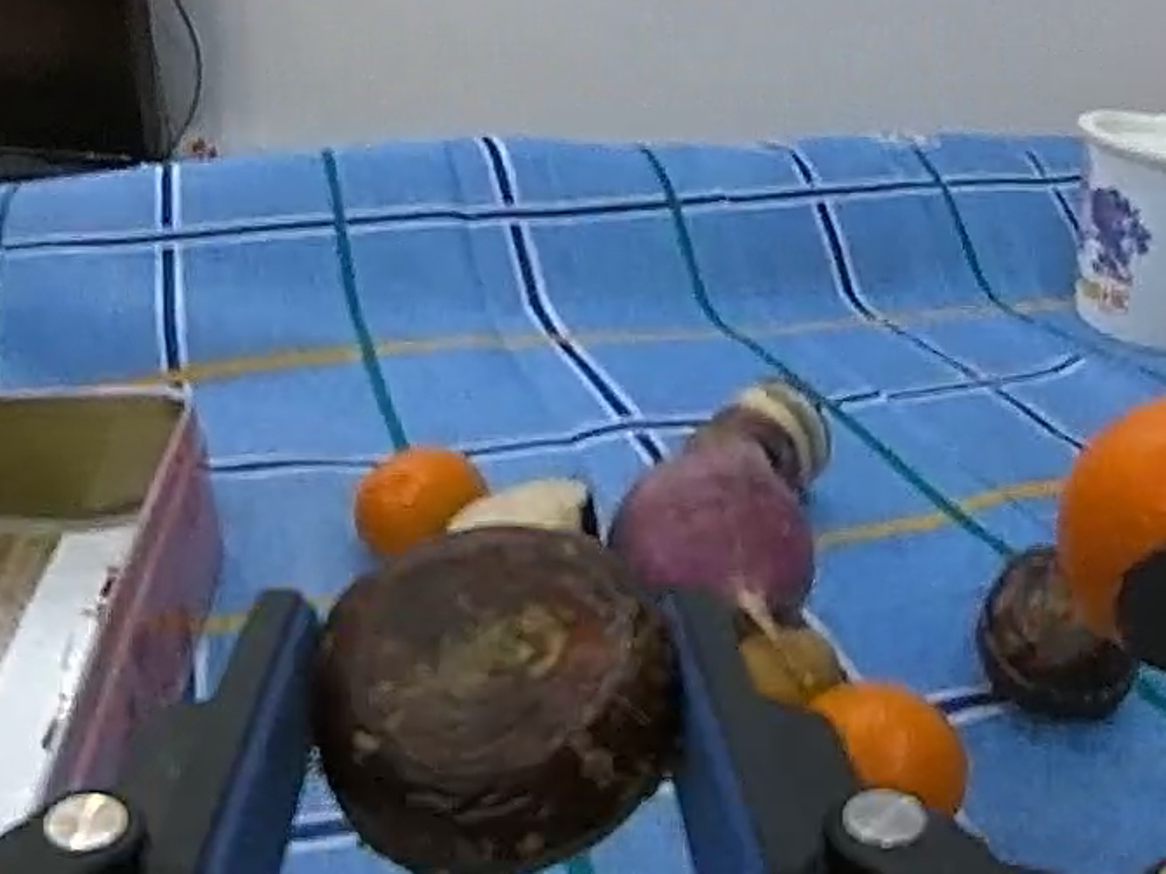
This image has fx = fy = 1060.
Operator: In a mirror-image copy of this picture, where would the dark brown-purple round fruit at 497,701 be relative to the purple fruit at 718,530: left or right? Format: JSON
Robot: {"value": "right"}
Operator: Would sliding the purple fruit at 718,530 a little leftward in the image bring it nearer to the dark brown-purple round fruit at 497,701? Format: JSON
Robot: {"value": "yes"}
